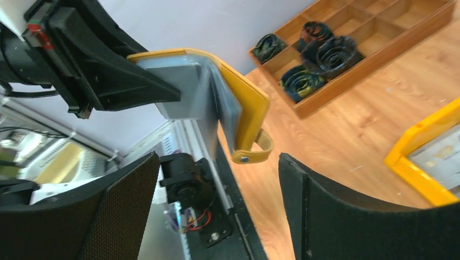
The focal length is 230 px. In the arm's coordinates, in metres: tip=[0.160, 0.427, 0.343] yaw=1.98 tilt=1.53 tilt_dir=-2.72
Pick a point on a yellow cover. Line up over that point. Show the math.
Yellow cover: pixel (253, 98)
Going straight down, the gripper lands at: (312, 249)
Offset right in the picture: about 0.020 m (measured parallel to the ground, though from here the point appears left of the landing spot)
Offset up in the picture: about 0.063 m
Picture right, in the arm's axes = (cos(yaw), sin(yaw)) = (cos(1.98), sin(1.98)) = (-0.398, 0.917)
Picture up, in the arm's axes = (-sin(yaw), cos(yaw)) = (-0.917, -0.398)
Move = offset right * picture right + offset up * picture up = 0.020 * (-0.398, 0.917) + 0.063 * (-0.917, -0.398) = (-0.066, -0.007) m
Goal = tip + move = (0.160, 0.427) + (-0.066, -0.007) = (0.094, 0.420) m
Length of the move = sqrt((-0.066)^2 + (-0.007)^2) = 0.066 m
Already lined up (within 0.02 m)? 0.066 >= 0.02, so no
